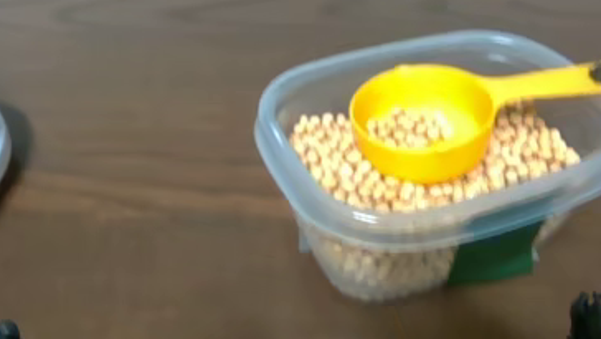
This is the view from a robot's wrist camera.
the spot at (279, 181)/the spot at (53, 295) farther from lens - the spot at (53, 295)
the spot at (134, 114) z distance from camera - 14.2 in
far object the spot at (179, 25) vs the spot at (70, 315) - the spot at (179, 25)
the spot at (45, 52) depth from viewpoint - 16.8 in
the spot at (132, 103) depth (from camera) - 14.6 in
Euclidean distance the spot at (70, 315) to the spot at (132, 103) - 6.7 in
